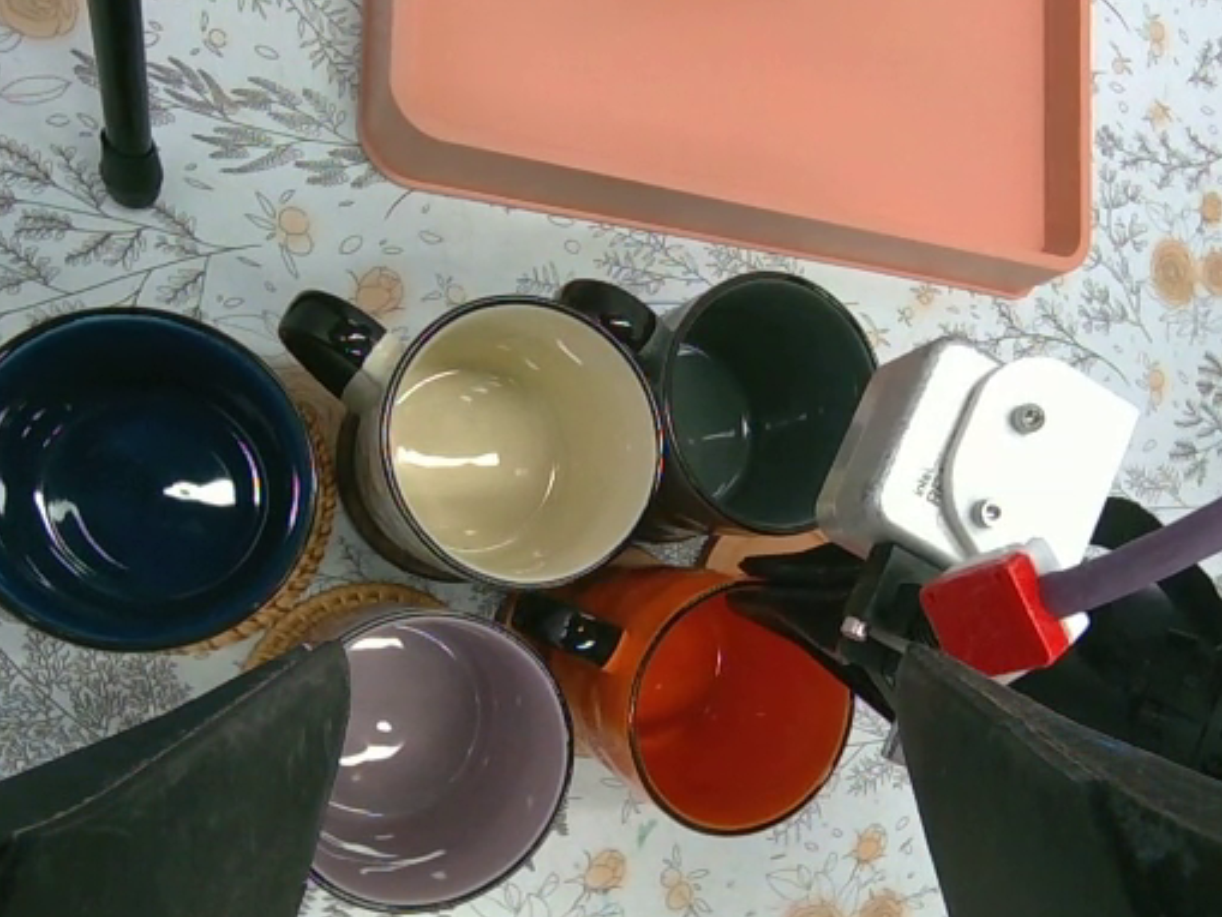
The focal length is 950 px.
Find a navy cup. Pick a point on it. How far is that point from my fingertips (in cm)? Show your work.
Where the fingertips would meet: pixel (623, 667), depth ≈ 14.9 cm
Navy cup: pixel (126, 474), depth ≈ 31.0 cm
Forward = object depth - fingertip depth = 31.0 - 14.9 = 16.1 cm
Right of the fingertips ≈ -16.6 cm
Down from the fingertips ≈ -4.4 cm
Distance = sqrt(forward^2 + right^2 + down^2) = sqrt(16.1^2 + (-16.6)^2 + (-4.4)^2) = 23.5 cm
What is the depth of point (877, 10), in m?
0.438
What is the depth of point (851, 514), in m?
0.178
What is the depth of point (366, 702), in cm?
34.6
